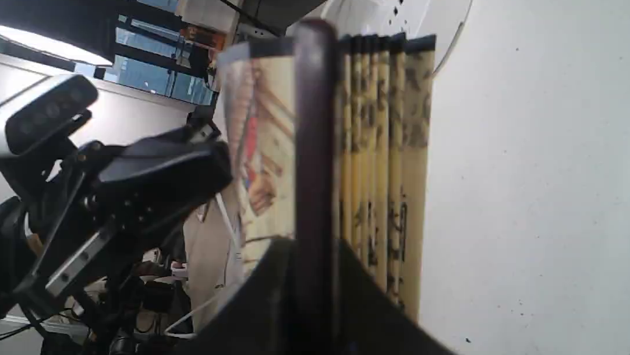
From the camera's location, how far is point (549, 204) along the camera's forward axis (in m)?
0.267

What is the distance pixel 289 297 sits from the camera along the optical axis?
0.097 metres

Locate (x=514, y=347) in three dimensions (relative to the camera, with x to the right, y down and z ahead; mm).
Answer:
(99, 84, 270)

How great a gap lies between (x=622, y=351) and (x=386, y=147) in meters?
0.157

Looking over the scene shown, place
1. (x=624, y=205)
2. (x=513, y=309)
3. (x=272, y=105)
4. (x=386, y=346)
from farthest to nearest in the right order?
1. (x=513, y=309)
2. (x=624, y=205)
3. (x=272, y=105)
4. (x=386, y=346)

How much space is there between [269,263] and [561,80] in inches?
9.24

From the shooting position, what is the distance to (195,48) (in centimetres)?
319.7

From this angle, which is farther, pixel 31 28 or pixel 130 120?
pixel 130 120

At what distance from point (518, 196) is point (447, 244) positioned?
0.068m

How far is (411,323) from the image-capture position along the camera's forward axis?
0.264ft

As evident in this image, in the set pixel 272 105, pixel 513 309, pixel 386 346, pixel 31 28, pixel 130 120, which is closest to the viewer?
pixel 386 346

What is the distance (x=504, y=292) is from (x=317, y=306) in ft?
0.710

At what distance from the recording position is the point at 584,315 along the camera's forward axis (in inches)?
9.23

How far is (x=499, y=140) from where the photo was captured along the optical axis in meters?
0.318

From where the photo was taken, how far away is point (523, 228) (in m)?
0.282

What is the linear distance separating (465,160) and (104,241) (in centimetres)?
22.5

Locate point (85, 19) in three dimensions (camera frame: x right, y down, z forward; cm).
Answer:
(-148.7, -102.4, 338.0)

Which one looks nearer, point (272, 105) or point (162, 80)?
point (272, 105)

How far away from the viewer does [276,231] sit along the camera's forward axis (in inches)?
4.60

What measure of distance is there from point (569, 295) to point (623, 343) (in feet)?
0.108

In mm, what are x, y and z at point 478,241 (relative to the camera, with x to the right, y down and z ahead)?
(96, 37, 315)

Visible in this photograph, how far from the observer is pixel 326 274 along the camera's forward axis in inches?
3.79

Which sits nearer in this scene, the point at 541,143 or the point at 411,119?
the point at 411,119
